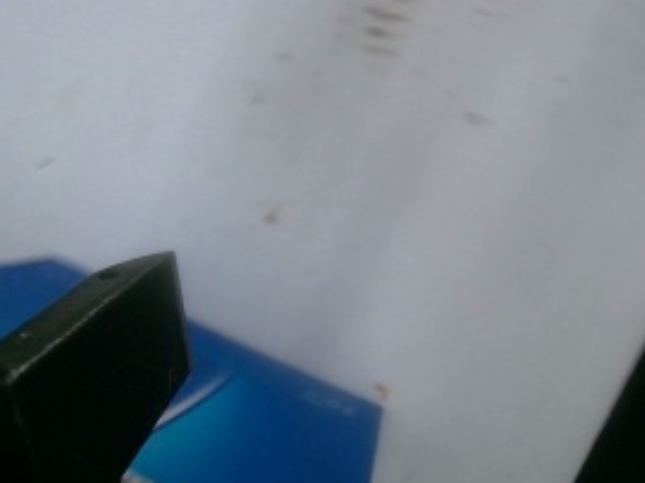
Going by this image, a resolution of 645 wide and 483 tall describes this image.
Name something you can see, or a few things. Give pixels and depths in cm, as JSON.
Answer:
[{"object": "blue box", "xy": [266, 435], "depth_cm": 26.3}, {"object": "stained white sheet", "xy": [423, 182], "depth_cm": 33.1}]

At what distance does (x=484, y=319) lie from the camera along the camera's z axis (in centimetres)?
33.1

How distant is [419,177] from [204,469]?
0.676 feet

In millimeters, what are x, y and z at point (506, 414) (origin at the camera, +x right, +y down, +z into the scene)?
(122, 115, 334)

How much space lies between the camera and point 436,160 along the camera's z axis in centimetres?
32.9

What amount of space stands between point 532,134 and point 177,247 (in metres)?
0.242

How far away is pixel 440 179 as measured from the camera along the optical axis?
0.329 metres

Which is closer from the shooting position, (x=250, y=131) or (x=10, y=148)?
(x=250, y=131)

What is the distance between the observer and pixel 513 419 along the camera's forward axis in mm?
333

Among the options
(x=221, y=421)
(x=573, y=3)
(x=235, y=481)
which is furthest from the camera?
(x=573, y=3)

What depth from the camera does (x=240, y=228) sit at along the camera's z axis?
1.165 feet

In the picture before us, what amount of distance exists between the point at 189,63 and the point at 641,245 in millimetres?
312

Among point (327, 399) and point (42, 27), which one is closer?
point (327, 399)

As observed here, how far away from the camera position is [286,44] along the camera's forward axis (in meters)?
0.340

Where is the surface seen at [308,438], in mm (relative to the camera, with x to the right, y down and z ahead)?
(-7, 103, 275)

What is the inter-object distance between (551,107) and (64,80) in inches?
12.41

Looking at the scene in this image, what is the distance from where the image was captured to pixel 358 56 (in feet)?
1.090

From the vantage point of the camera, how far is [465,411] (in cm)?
33.9
